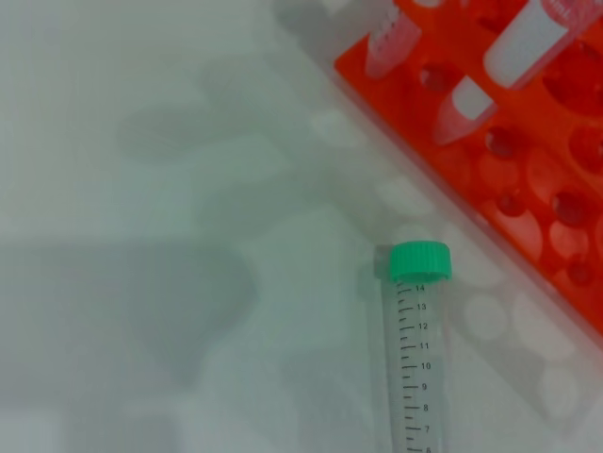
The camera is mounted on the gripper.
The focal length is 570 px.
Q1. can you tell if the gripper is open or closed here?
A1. No, the gripper's fingers aren't visible in this shot, so I can't tell.

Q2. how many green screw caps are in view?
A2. just one

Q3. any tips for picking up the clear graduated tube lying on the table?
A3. Grip it gently around the body so the plastic doesn't get squeezed or roll away.

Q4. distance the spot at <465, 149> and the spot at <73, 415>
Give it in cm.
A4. 15.8

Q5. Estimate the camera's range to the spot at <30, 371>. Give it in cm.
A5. 16.3

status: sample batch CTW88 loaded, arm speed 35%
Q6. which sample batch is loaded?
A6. batch CTW88

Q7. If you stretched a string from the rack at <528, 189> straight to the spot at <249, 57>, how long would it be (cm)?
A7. 11.5

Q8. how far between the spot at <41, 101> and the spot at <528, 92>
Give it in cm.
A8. 15.3

